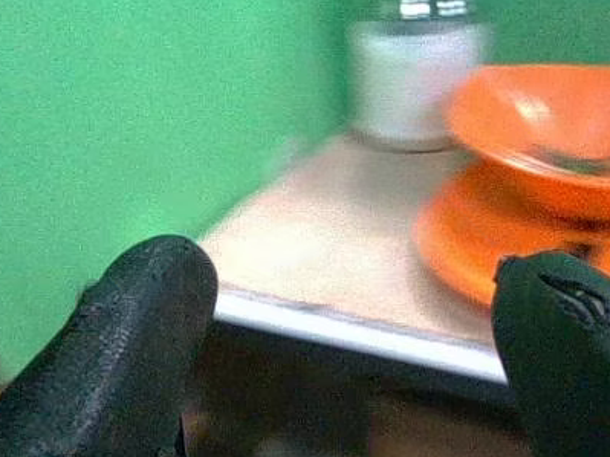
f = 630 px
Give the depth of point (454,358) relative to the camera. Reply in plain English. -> 32.0 centimeters.
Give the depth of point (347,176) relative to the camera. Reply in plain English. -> 49.2 centimeters.
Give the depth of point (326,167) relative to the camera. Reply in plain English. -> 50.7 centimeters.
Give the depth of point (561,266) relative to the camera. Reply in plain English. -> 8.7 centimeters.
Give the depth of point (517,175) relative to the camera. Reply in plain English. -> 36.1 centimeters.
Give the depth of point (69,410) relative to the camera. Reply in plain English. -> 6.1 centimeters.
